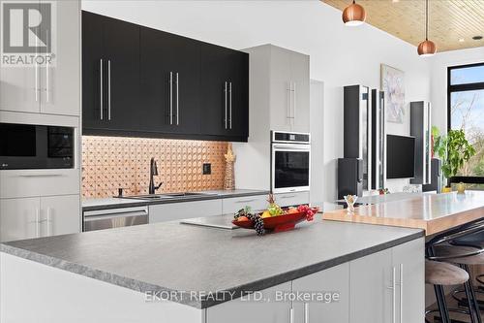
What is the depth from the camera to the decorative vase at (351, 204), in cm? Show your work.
Edges: (350, 194), (350, 213)
Physical size parallel to the image plane: about 10.6 cm
Size in the image = 213 - 194 = 19 px
Focal length: about 470 px
Distance = focal length * physical size / size in the image = 470 * 10.6 / 19 = 262.2 cm
